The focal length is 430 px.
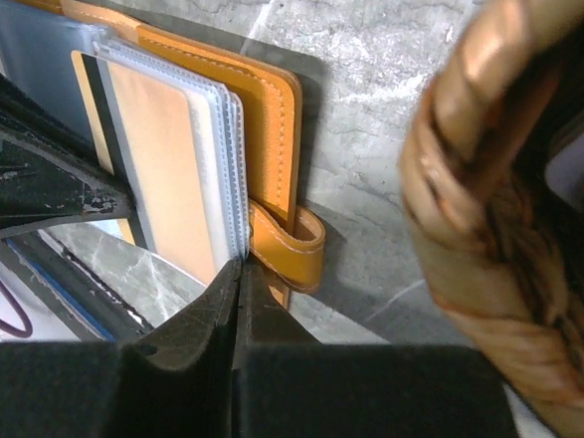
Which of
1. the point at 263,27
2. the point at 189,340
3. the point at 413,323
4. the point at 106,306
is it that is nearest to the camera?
the point at 189,340

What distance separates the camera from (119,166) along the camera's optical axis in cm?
15.6

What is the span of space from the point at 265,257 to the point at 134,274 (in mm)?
126

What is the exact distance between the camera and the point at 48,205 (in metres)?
0.158

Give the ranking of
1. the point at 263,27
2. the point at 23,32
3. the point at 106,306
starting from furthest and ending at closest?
the point at 106,306 → the point at 23,32 → the point at 263,27

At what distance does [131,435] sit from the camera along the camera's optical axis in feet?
0.115

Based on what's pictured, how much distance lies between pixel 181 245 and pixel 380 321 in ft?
0.250

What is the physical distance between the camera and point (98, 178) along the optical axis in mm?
155

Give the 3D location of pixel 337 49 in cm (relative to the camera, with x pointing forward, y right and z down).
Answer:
(9.7, 1.0, -3.8)

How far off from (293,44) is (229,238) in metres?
0.062

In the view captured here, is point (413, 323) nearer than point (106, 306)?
Yes

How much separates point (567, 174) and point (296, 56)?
2.84 inches

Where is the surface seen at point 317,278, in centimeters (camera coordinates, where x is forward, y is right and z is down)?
(13.2, 0.7, 1.8)

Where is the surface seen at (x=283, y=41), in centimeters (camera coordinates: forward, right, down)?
(10.5, -0.2, -4.3)

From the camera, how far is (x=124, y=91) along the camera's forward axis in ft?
0.423

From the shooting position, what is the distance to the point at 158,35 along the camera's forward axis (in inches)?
4.73

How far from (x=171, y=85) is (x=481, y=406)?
107 mm

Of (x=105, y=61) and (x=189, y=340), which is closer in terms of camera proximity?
(x=189, y=340)

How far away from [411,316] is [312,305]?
0.036 m

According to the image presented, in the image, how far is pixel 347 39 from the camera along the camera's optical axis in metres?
0.095

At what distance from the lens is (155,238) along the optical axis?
17.1 centimetres

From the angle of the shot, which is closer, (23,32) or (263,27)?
(263,27)

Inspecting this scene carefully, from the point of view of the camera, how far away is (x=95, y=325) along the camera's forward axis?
0.318m
